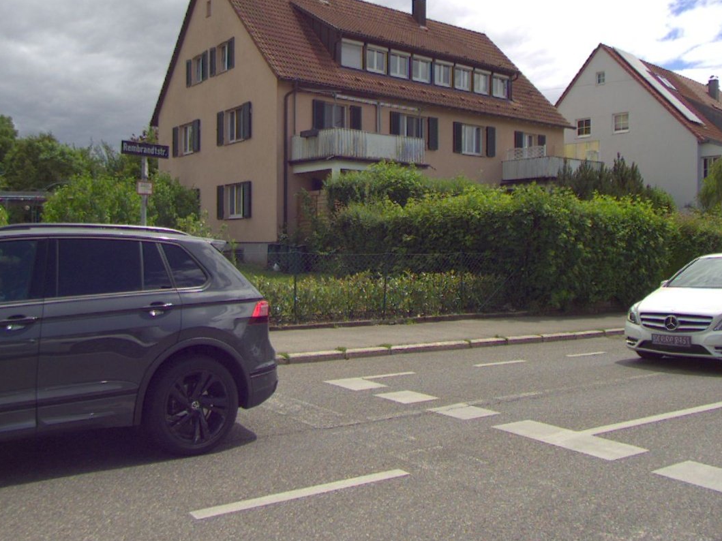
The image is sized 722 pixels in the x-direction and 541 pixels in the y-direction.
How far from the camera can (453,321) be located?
13.1 meters

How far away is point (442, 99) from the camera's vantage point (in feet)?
93.4

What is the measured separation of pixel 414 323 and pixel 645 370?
4.48m

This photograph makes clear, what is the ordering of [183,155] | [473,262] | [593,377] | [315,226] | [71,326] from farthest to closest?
[183,155]
[315,226]
[473,262]
[593,377]
[71,326]

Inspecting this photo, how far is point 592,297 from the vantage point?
17113 millimetres

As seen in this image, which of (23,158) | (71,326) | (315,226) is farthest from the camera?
(23,158)

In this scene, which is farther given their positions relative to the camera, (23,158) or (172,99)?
(23,158)

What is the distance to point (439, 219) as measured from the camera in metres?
16.5

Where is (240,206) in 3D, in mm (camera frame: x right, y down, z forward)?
(-4553, -2339, 24873)

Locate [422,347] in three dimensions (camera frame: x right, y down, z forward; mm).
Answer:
(916, 1137, 10554)

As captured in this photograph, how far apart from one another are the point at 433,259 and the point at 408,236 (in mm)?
918

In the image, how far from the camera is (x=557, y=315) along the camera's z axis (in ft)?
49.2

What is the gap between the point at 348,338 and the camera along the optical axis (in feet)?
34.5

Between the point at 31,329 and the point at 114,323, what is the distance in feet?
1.76

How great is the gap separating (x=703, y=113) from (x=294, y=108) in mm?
32367

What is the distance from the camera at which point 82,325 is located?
4329 millimetres

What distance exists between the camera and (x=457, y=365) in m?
8.88

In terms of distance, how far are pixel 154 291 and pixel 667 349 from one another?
8.55 meters

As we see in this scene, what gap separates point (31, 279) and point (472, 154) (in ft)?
89.4

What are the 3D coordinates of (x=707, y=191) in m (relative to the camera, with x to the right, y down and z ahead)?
(15.18, -3.39, 31.54)

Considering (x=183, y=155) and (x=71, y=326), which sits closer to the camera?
(x=71, y=326)

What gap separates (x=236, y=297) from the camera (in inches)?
202

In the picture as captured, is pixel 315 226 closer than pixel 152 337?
No
